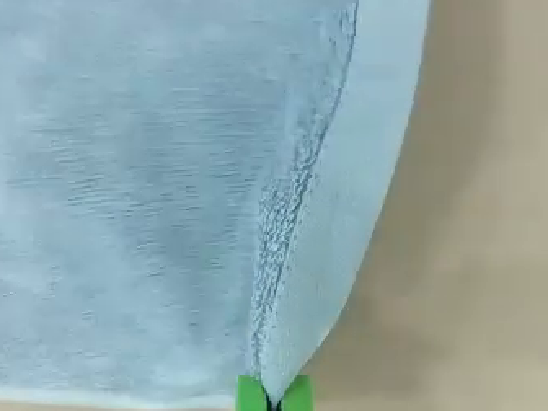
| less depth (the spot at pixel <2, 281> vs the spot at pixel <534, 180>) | The spot at pixel <534, 180>. |
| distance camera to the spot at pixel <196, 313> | 193 mm. |
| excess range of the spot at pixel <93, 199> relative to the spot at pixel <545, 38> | 32 mm. |
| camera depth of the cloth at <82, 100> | 178 mm. |
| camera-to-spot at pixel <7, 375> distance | 213 mm. |
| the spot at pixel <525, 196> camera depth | 168 mm. |
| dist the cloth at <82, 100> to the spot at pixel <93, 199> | 33 mm. |
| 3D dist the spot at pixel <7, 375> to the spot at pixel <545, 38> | 226 mm. |
